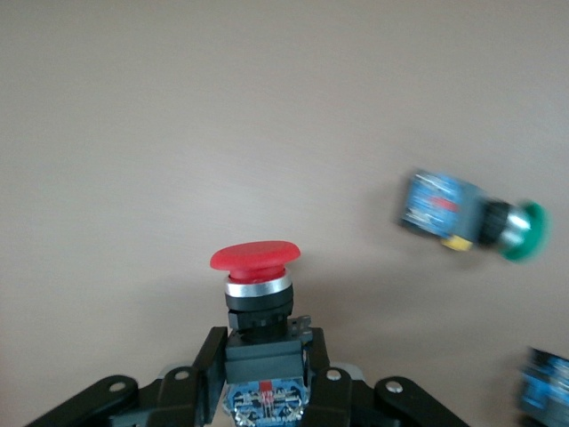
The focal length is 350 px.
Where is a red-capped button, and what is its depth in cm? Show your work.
Location: (252, 262)
Endpoints: (213, 268), (297, 256)
Span in pixels = √((297 - 213)² + (268 - 256)²) = 85 px
Actual span ≈ 3.8 cm
Distance from the camera = focal length × actual span / span in pixels = 350 × 3.8 / 85 = 15.6 cm
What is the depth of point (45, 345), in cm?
21.7
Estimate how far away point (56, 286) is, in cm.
22.0
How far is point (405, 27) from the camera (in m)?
0.24
